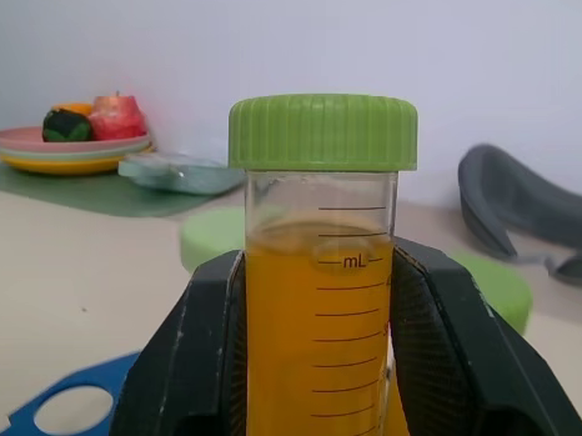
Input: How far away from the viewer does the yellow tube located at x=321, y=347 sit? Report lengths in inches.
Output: 3
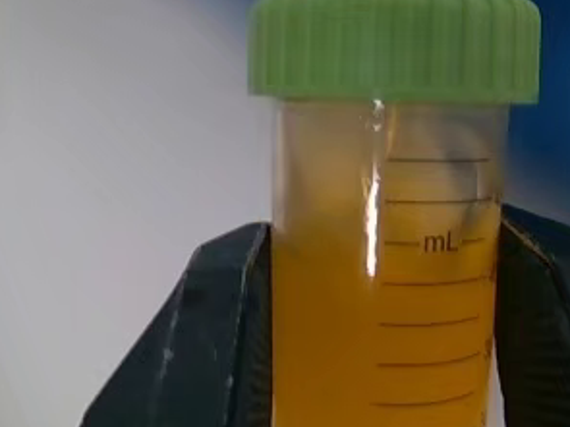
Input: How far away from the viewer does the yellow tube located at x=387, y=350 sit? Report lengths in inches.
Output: 3
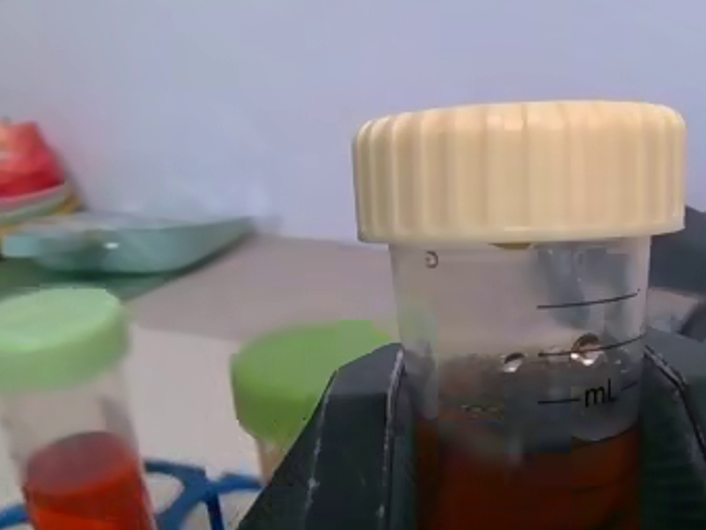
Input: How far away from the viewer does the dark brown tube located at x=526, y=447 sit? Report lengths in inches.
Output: 3
